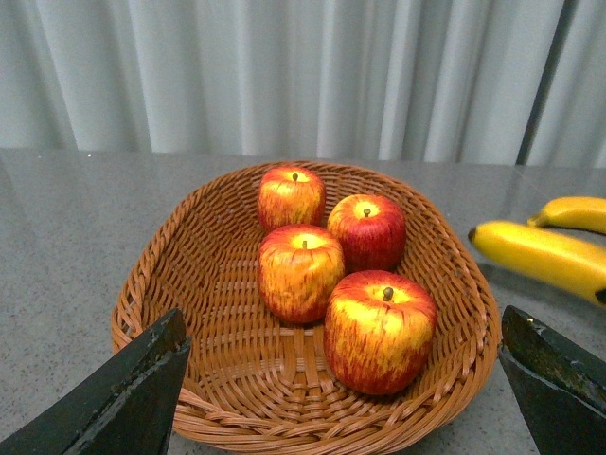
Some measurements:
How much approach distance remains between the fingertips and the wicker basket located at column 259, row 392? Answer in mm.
Approx. 75 mm.
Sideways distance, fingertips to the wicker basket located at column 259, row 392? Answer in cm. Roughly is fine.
Something like 4 cm left.
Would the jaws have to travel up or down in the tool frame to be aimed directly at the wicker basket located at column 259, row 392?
It's down.
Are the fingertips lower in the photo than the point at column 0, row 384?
No.
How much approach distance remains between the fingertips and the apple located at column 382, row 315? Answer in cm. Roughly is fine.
About 7 cm.
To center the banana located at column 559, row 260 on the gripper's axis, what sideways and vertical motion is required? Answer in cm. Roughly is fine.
Move 21 cm right and 11 cm down.
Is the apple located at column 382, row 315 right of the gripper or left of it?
Right, I think.
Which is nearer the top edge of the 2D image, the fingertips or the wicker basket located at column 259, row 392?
The fingertips are nearer the top of the 2D image than the wicker basket located at column 259, row 392.
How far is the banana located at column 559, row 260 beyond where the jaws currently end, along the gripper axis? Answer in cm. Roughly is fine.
18 cm along the approach axis.
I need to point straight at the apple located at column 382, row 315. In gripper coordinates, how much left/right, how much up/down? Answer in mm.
It's 32 mm right and 73 mm down.
